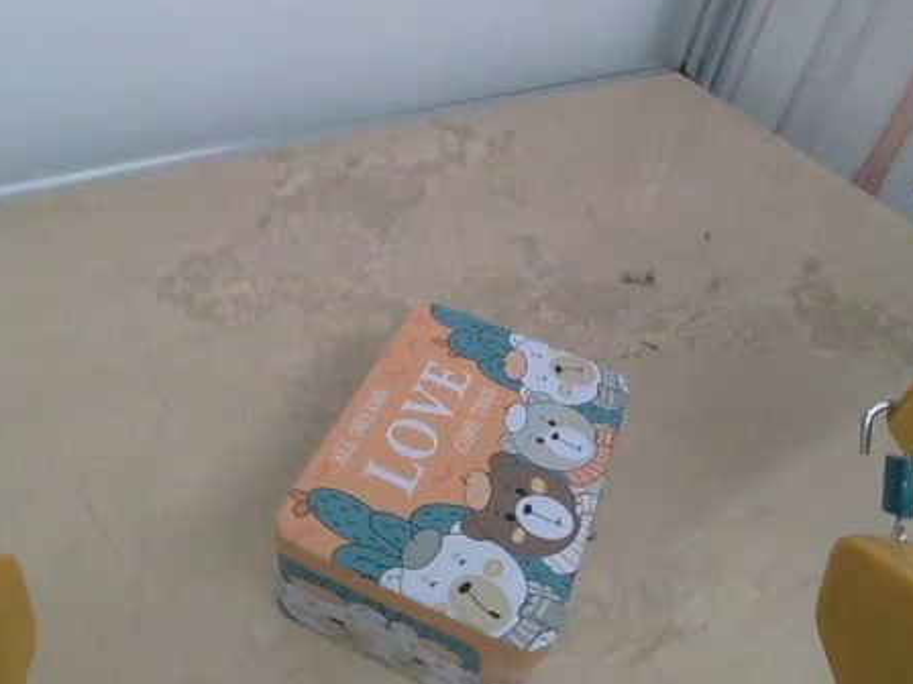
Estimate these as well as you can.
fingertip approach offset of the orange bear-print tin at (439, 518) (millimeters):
205
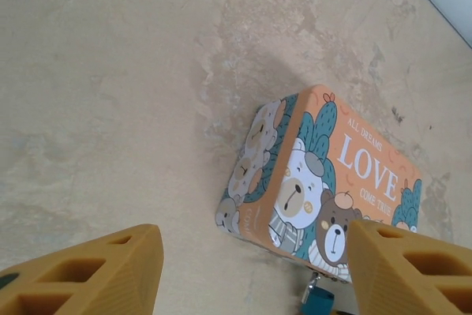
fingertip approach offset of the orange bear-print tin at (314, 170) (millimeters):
120
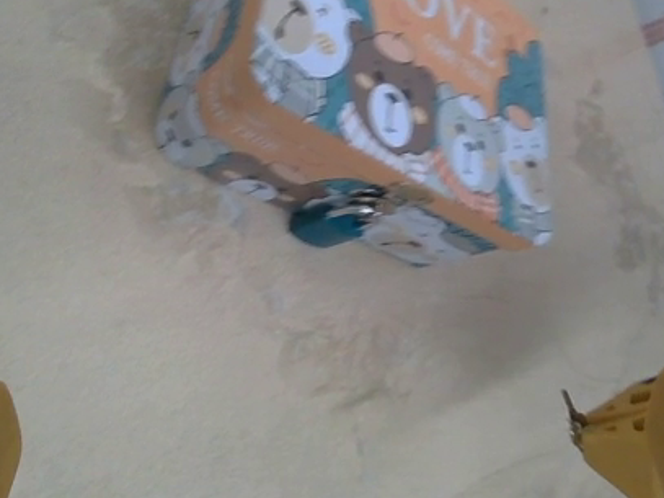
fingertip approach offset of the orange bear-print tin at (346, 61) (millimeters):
161
